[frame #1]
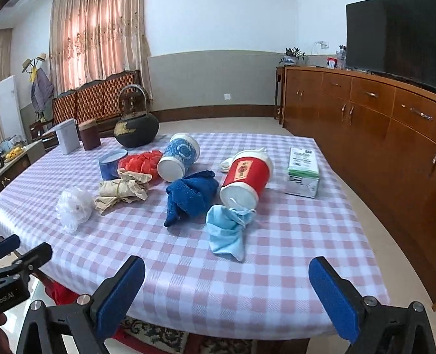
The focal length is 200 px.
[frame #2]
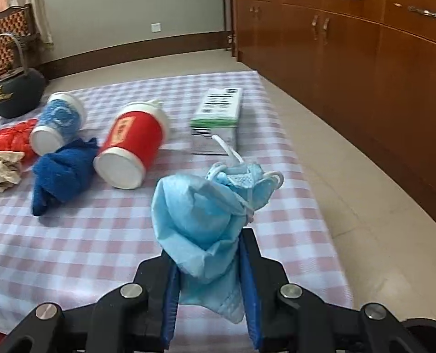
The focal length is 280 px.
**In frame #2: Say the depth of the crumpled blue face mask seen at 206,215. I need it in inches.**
Around 3.9 in

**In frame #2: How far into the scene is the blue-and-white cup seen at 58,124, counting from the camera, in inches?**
Around 13.0 in

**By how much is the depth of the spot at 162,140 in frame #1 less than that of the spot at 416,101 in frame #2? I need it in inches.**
6.2 in

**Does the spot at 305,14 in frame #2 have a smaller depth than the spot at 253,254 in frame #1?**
No

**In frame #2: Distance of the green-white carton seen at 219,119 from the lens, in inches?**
Around 12.3 in

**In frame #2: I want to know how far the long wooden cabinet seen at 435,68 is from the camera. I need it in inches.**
Around 24.5 in

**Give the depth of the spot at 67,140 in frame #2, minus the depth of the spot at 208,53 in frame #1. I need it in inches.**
-73.4 in

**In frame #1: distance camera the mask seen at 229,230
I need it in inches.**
Around 8.4 in

